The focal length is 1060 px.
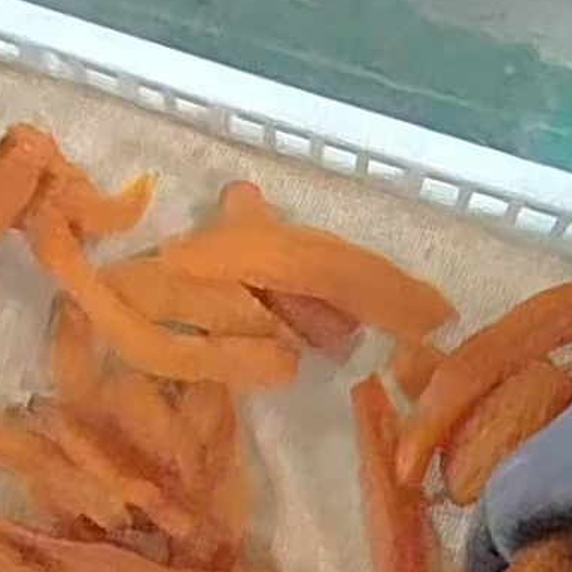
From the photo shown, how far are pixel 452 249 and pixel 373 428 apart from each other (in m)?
0.10

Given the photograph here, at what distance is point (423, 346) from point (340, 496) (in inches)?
3.06

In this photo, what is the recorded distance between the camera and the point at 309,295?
47.2cm

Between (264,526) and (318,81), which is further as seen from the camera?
(318,81)

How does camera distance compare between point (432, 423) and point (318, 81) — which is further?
point (318, 81)

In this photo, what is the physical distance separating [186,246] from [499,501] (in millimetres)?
179

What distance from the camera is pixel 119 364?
1.514 feet

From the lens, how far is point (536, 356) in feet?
1.54

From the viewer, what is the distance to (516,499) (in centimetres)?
36.0

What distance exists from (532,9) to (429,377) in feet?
3.50

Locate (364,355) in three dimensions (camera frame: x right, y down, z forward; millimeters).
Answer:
(35, 31, 474)

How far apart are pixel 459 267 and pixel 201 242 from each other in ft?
0.39

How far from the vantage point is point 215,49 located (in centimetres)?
139.1

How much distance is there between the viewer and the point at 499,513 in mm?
364

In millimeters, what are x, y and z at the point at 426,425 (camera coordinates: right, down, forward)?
(60, 59, 446)

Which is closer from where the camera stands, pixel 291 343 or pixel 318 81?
pixel 291 343

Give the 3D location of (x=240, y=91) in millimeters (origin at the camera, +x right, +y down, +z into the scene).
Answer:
(-20, -86, 487)

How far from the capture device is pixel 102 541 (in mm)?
430

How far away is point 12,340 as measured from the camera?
48.2 cm

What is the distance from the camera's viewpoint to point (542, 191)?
469mm

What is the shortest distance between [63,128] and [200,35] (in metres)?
0.90
